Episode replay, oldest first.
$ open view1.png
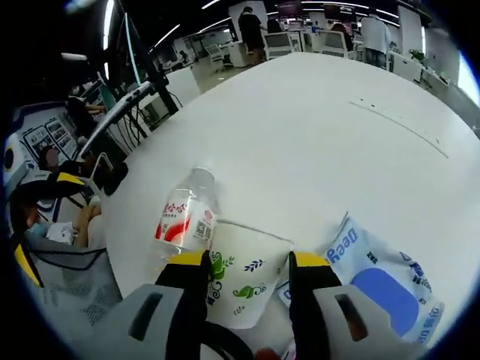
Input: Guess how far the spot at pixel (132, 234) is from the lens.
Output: Approximately 20.8cm.
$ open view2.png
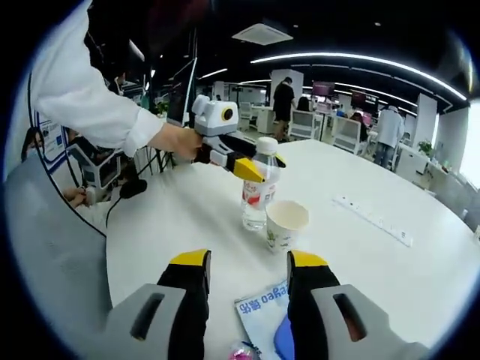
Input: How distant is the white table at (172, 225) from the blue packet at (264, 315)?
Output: I get 25.5cm.
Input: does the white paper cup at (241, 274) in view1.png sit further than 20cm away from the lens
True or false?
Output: False
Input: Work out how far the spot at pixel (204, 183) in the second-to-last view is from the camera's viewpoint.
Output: It's roughly 17.8cm from the lens.
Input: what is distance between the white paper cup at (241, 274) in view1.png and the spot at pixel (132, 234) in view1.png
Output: Roughly 22.8cm in a straight line.
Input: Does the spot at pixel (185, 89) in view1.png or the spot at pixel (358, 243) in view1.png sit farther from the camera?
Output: The spot at pixel (185, 89) in view1.png, I'd say.
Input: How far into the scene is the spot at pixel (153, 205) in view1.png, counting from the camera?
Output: It's 23.2cm away.
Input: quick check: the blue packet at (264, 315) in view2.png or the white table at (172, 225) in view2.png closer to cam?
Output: The blue packet is closer to the camera.
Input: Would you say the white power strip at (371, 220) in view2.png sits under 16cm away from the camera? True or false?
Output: False
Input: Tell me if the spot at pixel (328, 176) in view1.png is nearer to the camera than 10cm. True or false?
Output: False
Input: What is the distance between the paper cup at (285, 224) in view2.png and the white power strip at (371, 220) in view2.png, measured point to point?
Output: Estimated: 30.2cm.
